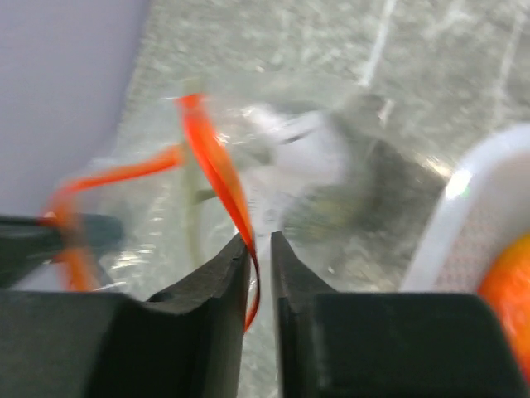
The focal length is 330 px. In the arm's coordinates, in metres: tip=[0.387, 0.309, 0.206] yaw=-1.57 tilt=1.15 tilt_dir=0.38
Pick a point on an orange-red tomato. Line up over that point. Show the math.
Orange-red tomato: at (505, 288)
Where the gripper would land: (400, 239)
Error right in the picture ≈ 0.080 m
Error up in the picture ≈ -0.030 m
Picture right, in the arm's axes = (cos(yaw), sin(yaw)) = (cos(-1.57), sin(-1.57)) = (0.001, -1.000)
Picture up, in the arm's axes = (-sin(yaw), cos(yaw)) = (1.000, 0.001)
Move = error right * picture right + error up * picture up = 0.080 * (0.001, -1.000) + (-0.030) * (1.000, 0.001) = (-0.030, -0.080) m
Target = tip + move = (0.387, 0.309) + (-0.030, -0.080) = (0.357, 0.229) m
Distance to move = sqrt((-0.030)^2 + (-0.080)^2) = 0.085 m
Lined up before moving (within 0.02 m)? 0.085 >= 0.02, so no
